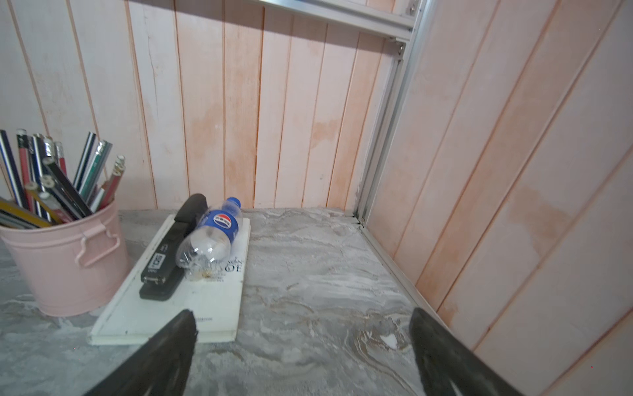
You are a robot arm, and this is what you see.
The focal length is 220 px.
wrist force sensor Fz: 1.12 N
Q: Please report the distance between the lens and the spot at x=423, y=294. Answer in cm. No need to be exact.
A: Roughly 43 cm from the viewpoint.
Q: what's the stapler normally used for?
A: fastening sheets of paper together
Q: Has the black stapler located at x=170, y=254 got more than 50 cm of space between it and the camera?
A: nope
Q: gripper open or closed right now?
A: open
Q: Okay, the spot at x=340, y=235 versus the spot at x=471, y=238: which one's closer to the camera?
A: That would be the spot at x=471, y=238.
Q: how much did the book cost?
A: can't tell from the photo
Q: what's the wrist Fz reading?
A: The wrist Fz reading is 1.12 N.
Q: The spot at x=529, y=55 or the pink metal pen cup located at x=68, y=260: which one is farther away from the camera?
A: The spot at x=529, y=55, by depth.
